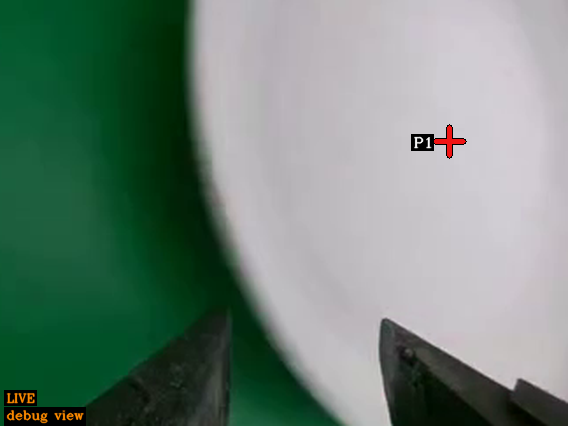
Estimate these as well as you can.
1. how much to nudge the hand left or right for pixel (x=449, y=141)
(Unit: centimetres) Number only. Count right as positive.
+6.0
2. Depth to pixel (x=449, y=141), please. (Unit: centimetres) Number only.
19.4
